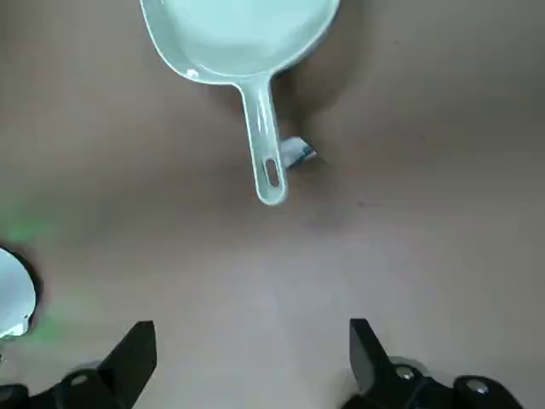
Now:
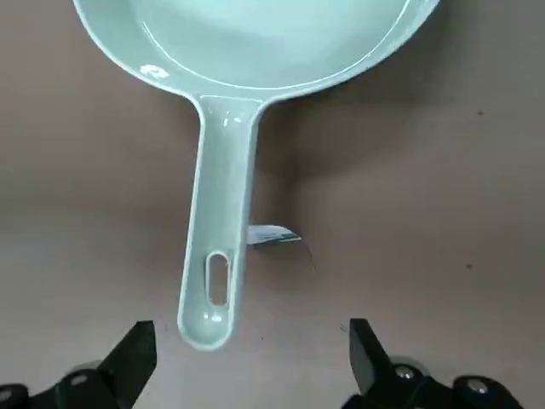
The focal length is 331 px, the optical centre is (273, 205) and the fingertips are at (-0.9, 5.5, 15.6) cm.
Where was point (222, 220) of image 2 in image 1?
[266, 141]
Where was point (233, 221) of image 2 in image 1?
[271, 139]
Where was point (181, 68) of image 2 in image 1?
[221, 75]
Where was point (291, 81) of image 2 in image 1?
[283, 61]
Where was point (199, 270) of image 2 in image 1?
[261, 170]
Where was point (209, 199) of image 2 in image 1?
[256, 132]
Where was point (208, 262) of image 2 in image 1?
[264, 164]
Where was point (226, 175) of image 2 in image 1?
[262, 118]
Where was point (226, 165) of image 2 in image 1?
[259, 113]
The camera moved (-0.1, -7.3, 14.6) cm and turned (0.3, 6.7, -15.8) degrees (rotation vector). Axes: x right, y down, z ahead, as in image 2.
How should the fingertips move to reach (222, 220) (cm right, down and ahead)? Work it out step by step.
Same point in image 1: (266, 141)
Lens distortion: small
Corrected for the turn = (266, 141) rotated by (-0.3, -6.7, 15.8) degrees = (245, 138)
Disparity in y = 138 - 220 = -82 px
Pixels from centre = 138 - 205 = -67 px
Depth = (focal length · move down - pixels from centre · move ahead) / disparity = (331 · (-7.3) - (-67) · 14.6) / (-82) = (-2416.3 - (-978.2)) / (-82) = -1438.1 / (-82) = 17.5 cm
Right of the camera = (x - centre x) · depth / focal length = (222 - 273) · 17.5 / 331 = -2.7 cm
Down from the camera = (y - centre y) · depth / focal length = (220 - 205) · 17.5 / 331 = 0.8 cm
From the fingertips = (right, down, depth) - fingertips = (-2.7, 0.8, 17.5) - (-0.9, 5.5, 15.6) = (-1.8, -4.7, 1.9) cm
Between the fingers? no
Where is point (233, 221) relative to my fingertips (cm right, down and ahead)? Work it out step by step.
Same point in image 1: (271, 139)
Lens distortion: small
Corrected for the turn = (271, 139) rotated by (-0.3, -6.7, 15.8) degrees = (251, 137)
Disparity in y = 137 - 221 = -84 px
Pixels from centre = 137 - 205 = -68 px
Depth = (focal length · move down - pixels from centre · move ahead) / disparity = (331 · (-7.3) - (-68) · 14.6) / (-84) = (-2416.3 - (-992.8)) / (-84) = -1423.5 / (-84) = 16.9 cm
Right of the camera = (x - centre x) · depth / focal length = (233 - 273) · 16.9 / 331 = -2.0 cm
Down from the camera = (y - centre y) · depth / focal length = (221 - 205) · 16.9 / 331 = 0.8 cm
From the fingertips = (right, down, depth) - fingertips = (-2.0, 0.8, 16.9) - (-0.9, 5.5, 15.6) = (-1.1, -4.7, 1.3) cm
Between the fingers? no
